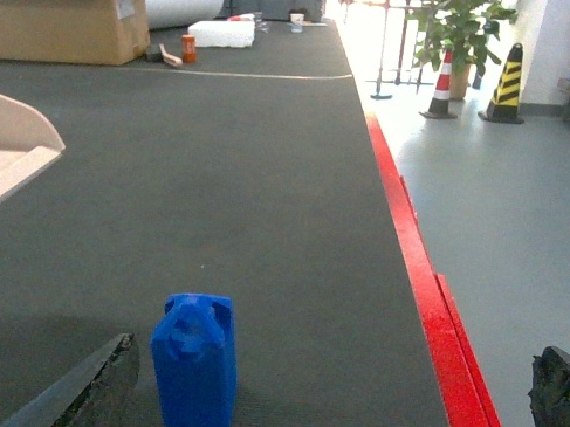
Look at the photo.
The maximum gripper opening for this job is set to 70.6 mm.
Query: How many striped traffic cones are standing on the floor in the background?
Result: Two cones.
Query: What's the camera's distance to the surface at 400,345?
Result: 15.7 inches
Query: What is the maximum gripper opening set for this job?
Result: The maximum gripper opening is set to 70.6 mm.
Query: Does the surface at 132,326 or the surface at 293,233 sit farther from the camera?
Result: The surface at 293,233
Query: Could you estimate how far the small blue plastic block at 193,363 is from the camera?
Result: 11.3 inches
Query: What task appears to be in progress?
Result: The gripper appears to be approaching the blue object to grasp it.
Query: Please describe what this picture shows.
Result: The picture shows a dark tabletop with a red edge, on which a blue object stands between two dark gripper fingers, with assorted items and a bright floor area in the background.
